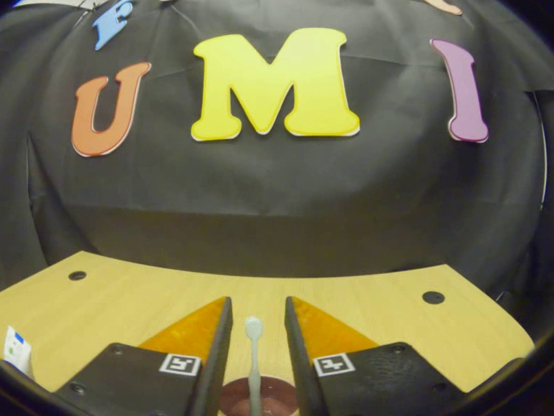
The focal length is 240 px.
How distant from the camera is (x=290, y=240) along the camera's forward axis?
47.1 cm

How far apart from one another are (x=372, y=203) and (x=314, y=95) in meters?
0.271

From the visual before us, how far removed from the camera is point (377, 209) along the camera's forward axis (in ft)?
1.431

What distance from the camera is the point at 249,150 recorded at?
1.429ft

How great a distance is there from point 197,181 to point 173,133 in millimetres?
139

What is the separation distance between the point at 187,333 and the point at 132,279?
18.84 inches

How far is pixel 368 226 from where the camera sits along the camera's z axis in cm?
45.0

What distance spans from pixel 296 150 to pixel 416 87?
32.4cm

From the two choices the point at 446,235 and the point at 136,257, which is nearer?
the point at 446,235

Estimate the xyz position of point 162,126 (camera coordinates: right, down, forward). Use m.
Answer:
(-0.255, -0.207, 0.437)

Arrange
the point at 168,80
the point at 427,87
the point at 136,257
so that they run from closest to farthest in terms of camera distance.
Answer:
the point at 427,87 < the point at 168,80 < the point at 136,257

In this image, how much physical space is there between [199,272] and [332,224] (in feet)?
1.103

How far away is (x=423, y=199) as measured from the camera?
42.1 centimetres

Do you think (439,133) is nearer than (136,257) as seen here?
Yes

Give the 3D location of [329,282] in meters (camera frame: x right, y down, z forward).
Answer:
(0.120, 0.191, 0.483)

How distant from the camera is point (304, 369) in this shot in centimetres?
7.0

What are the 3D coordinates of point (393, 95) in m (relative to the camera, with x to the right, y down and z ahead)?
(0.249, -0.259, 0.374)

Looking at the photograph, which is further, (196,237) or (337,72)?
(196,237)

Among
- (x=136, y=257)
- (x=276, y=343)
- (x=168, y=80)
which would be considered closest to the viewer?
(x=276, y=343)

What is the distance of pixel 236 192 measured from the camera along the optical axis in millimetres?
451

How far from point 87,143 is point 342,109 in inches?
25.48

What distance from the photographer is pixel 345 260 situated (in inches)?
19.01

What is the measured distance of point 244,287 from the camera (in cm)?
47.4
